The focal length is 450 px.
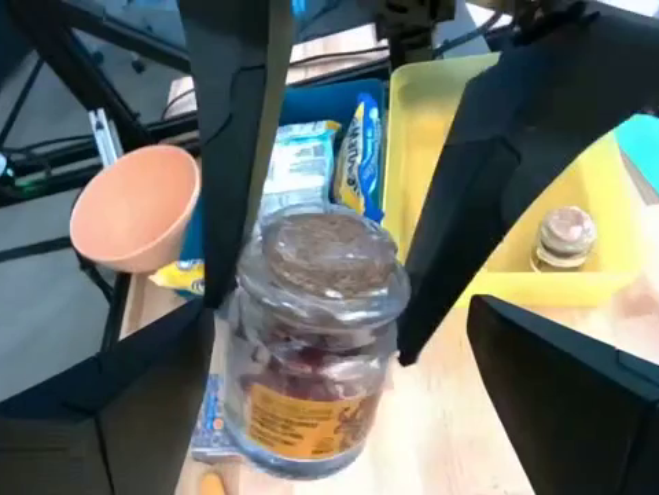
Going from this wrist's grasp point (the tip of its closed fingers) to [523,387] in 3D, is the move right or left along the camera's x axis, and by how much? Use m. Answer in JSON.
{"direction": "right", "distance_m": 0.033}

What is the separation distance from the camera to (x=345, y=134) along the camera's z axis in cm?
46.4

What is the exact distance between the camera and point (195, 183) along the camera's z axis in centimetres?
45.6

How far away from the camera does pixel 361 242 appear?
0.309 feet

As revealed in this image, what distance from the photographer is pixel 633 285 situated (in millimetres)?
364

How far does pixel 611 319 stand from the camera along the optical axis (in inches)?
13.96

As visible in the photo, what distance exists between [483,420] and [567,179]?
240mm

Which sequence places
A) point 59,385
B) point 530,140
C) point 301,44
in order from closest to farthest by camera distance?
point 59,385
point 530,140
point 301,44

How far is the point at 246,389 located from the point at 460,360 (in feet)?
0.982

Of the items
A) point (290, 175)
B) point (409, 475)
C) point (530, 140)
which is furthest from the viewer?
point (290, 175)

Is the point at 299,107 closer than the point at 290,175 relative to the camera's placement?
No

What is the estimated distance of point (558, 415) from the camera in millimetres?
82

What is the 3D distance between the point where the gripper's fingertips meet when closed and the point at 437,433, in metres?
0.271

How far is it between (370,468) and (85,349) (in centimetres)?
144.5

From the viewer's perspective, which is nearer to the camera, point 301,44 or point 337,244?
point 337,244

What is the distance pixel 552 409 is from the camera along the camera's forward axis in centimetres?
8.3

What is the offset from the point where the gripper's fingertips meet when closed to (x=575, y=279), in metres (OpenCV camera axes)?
(0.170, 0.005, 0.216)

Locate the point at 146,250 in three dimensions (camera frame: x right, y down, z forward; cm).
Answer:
(-17.4, 0.3, 41.5)

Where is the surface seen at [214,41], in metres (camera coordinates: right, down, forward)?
(-0.021, -0.038, 0.081)

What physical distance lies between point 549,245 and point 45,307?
181.0cm

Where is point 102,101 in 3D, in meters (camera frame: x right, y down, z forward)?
(-0.261, -0.168, 0.497)

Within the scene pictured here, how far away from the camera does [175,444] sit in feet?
0.265

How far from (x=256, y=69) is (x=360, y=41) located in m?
0.604

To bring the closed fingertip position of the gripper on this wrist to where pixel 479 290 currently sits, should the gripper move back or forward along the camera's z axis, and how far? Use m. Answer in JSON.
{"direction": "forward", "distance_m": 0.253}

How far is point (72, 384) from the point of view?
63 mm

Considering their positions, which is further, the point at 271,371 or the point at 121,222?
the point at 121,222

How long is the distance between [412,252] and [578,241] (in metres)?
0.277
